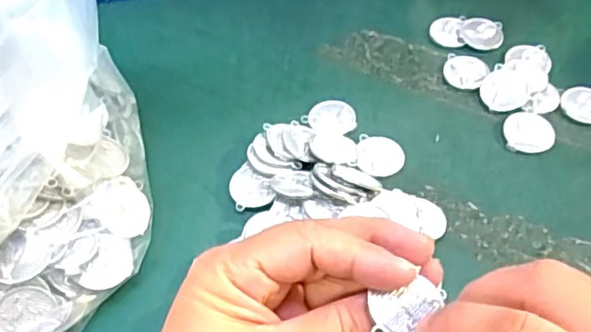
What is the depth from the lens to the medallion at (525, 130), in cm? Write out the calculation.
Edges: (502, 132), (555, 132)
True span across the line of sight ~ 3.2 cm
Span in pixels = 555 - 502 = 53 px
Focal length ~ 620 px
Distance from the camera = focal length * true span / span in pixels = 620 * 3.2 / 53 = 37.4 cm
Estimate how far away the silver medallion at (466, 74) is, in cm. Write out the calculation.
Edges: (442, 71), (489, 71)
True span across the line of sight ~ 3.2 cm
Span in pixels = 489 - 442 = 47 px
Distance from the camera = focal length * true span / span in pixels = 620 * 3.2 / 47 = 42.2 cm
